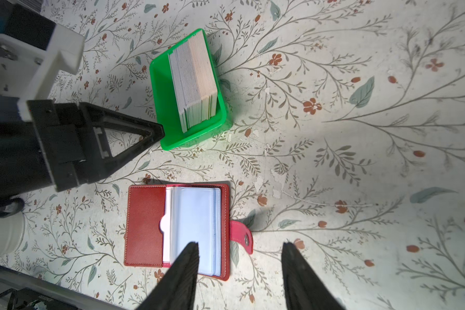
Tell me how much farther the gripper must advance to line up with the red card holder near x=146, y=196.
13.8 centimeters more.

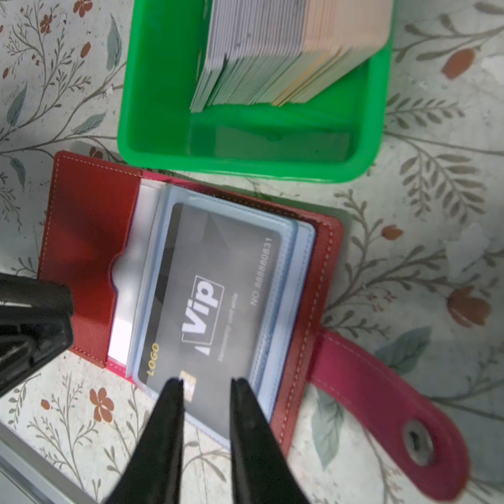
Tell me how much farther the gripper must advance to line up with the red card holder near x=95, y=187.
10.1 centimeters more.

